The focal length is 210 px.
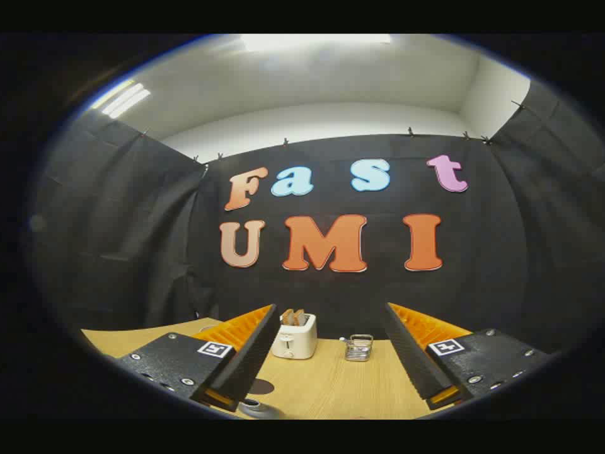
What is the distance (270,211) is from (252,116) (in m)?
1.169

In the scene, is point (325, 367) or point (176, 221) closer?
point (325, 367)

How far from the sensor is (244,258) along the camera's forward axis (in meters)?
1.024

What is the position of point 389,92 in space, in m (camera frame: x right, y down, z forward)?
(0.704, -1.377, 1.316)

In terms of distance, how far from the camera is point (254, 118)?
150.7 centimetres

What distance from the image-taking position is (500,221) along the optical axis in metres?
0.651

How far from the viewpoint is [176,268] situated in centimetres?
99.1

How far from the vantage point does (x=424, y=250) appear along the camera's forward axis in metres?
0.766

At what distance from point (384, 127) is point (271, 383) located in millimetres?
1687

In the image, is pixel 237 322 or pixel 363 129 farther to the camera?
pixel 363 129

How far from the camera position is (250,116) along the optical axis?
1.531 m

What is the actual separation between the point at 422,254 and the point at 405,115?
1274 mm

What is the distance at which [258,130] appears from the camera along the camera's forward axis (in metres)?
1.449

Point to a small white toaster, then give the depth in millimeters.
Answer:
(294, 337), 542 millimeters

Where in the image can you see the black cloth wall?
(124, 240)

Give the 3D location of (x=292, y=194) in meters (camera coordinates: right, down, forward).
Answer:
(-0.050, -0.184, 1.012)

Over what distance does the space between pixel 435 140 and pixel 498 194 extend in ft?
1.571

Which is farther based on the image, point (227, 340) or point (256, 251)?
point (256, 251)

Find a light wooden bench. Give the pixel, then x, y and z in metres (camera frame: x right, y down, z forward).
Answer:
(332, 385), at (0.062, 0.478, 0.383)

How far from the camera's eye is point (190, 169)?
115.6 centimetres
